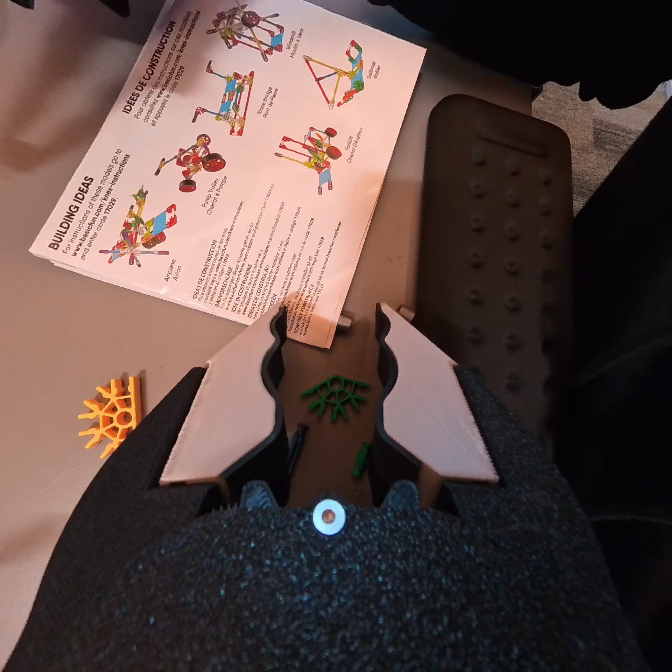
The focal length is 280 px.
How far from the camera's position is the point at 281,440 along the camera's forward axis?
0.07 metres

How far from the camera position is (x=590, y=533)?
0.05 m

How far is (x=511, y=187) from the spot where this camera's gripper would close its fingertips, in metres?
0.13

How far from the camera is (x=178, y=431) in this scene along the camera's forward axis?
2.80 inches

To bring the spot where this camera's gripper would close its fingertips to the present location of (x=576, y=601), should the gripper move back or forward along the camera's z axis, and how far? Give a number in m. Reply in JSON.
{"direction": "back", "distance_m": 0.107}

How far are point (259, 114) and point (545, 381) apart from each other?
0.22m

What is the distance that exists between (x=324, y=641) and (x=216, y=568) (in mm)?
19

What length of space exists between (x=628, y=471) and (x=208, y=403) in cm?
19.3

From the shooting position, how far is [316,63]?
0.569 ft

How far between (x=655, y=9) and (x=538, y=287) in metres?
0.17

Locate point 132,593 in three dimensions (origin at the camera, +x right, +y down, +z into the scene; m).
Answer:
(-0.031, 0.039, 0.042)

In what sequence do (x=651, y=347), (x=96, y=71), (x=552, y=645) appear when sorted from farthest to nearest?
(x=96, y=71) > (x=651, y=347) > (x=552, y=645)

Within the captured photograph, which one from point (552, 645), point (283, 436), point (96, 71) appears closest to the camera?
point (552, 645)

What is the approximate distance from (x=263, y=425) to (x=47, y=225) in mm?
154

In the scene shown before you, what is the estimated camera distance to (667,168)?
0.14m

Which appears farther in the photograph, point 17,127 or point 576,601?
point 17,127

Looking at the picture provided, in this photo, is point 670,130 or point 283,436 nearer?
point 283,436

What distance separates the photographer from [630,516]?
5.31 inches

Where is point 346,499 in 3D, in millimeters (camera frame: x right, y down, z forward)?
(6, 86, 148)

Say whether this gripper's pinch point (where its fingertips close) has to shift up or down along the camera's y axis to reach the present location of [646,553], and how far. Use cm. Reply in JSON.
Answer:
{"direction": "down", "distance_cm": 11.6}

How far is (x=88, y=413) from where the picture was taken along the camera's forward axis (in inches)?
5.10

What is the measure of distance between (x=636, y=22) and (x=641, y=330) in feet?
0.61

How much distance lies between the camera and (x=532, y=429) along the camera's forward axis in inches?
5.89

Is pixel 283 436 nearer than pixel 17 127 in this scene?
Yes

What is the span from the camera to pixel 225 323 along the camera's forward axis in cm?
15.1

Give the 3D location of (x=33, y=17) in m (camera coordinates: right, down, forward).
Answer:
(-0.167, -0.176, 0.156)

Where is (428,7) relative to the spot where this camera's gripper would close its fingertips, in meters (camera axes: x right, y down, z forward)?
(0.057, -0.188, 0.023)
